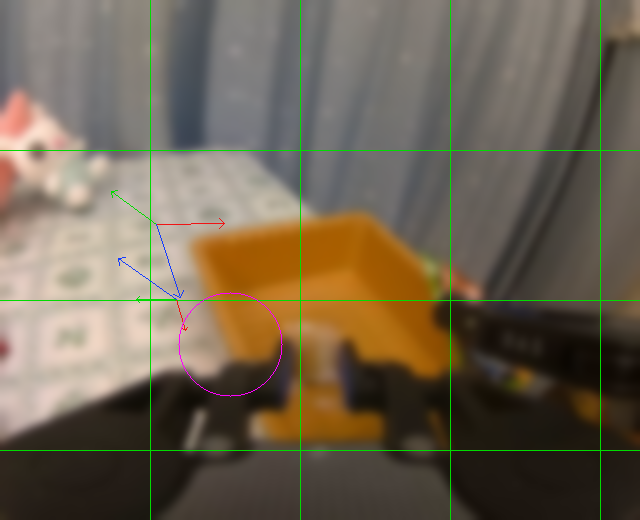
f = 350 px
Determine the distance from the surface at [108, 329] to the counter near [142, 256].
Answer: ~120mm.
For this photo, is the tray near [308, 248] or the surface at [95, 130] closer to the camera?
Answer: The tray near [308, 248].
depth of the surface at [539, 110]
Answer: ~856mm.
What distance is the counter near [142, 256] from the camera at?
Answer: ~389mm.
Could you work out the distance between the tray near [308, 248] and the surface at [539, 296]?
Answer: ~1001mm.
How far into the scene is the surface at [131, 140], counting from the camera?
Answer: ~635mm.
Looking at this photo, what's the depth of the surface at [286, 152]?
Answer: ~862mm.
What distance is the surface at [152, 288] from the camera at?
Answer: ~351mm.
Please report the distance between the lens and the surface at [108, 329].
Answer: ~295mm.
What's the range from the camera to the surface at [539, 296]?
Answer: ~1019mm.
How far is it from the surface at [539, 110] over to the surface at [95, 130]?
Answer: ~1244mm.
